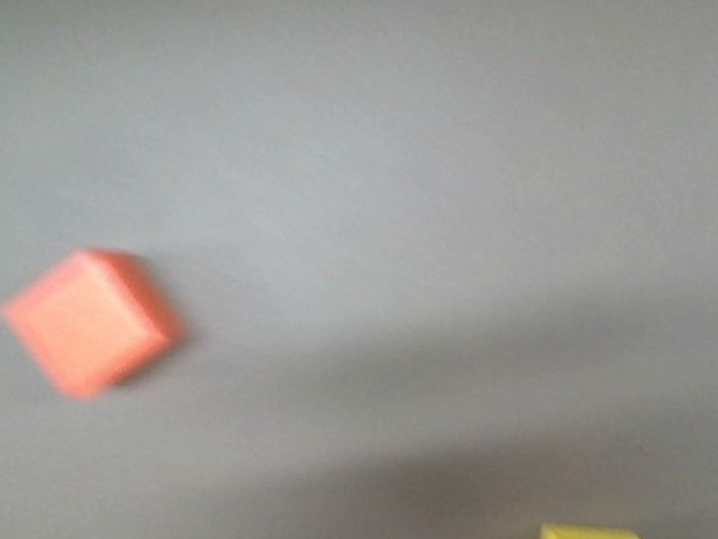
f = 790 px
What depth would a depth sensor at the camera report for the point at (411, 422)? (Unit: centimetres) The camera is separated from the point at (411, 422) by 39.9 cm.
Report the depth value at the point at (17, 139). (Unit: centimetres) The point at (17, 139) is at a depth of 39.6 cm.
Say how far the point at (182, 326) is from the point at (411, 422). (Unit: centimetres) Going straight from the point at (182, 326) to the point at (411, 422) covers 12.6 cm.
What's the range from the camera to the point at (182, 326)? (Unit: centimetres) The estimated depth of the point at (182, 326) from the camera is 39.8 cm.
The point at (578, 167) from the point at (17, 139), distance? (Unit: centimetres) The real-world distance between the point at (578, 167) and the point at (17, 139) is approximately 27.8 cm.
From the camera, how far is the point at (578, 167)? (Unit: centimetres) The point at (578, 167) appears at a camera distance of 39.7 cm.
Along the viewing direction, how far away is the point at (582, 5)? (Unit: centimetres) The point at (582, 5) sits 39.5 cm from the camera.
